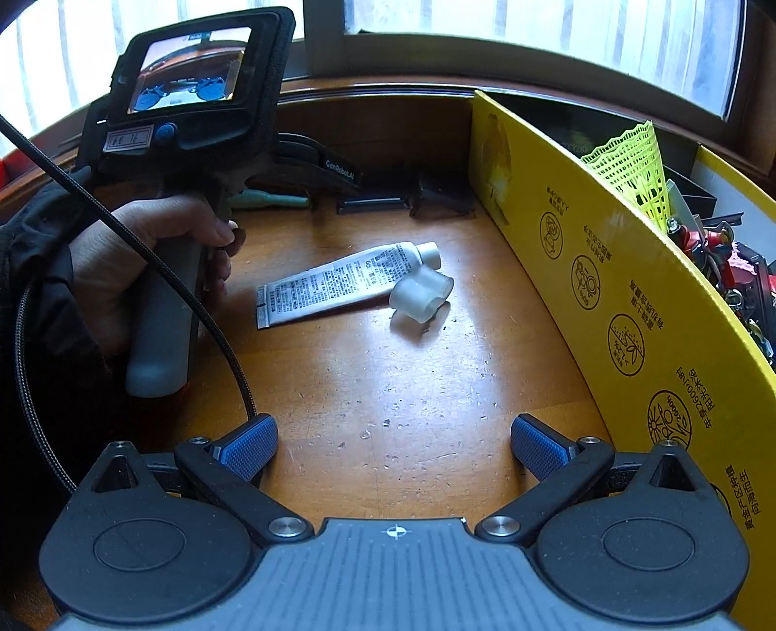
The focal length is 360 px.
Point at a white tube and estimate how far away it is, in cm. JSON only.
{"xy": [364, 274], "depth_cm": 22.5}
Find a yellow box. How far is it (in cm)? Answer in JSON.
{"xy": [669, 364], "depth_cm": 11.5}
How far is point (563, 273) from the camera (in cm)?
19.1
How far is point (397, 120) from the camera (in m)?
0.289
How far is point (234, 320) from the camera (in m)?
0.208
